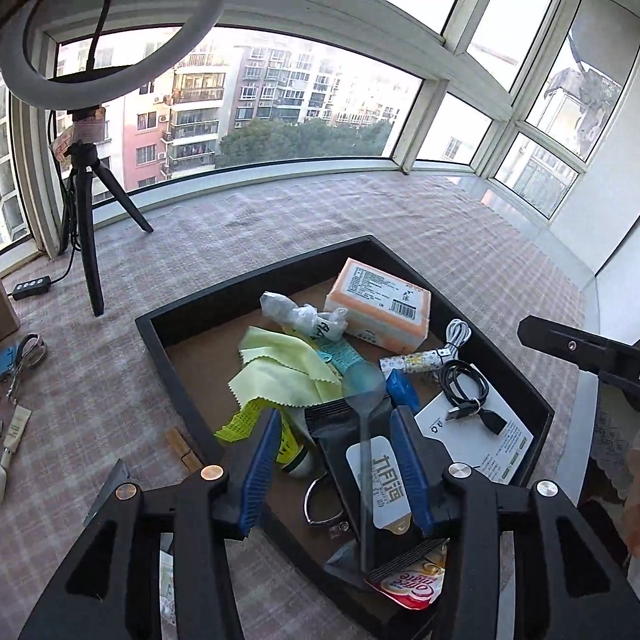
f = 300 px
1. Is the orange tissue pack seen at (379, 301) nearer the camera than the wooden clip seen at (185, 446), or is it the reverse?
wooden clip
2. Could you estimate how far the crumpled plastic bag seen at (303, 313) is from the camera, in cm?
29.4
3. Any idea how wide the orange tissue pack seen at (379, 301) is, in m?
0.112
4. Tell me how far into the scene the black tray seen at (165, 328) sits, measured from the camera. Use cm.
25.2
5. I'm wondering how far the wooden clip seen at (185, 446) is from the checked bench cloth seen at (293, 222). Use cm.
37.9
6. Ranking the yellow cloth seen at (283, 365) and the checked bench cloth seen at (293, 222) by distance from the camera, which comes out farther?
checked bench cloth
